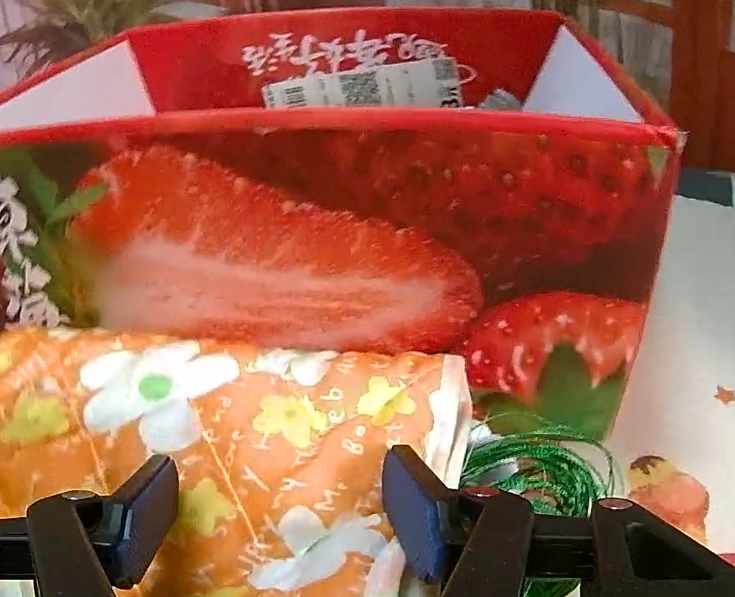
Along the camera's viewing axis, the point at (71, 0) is 23.5 in out.
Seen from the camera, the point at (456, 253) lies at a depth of 7.8 in.
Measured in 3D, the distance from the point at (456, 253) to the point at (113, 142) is 4.8 in.
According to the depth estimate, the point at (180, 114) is 7.4 in from the camera.
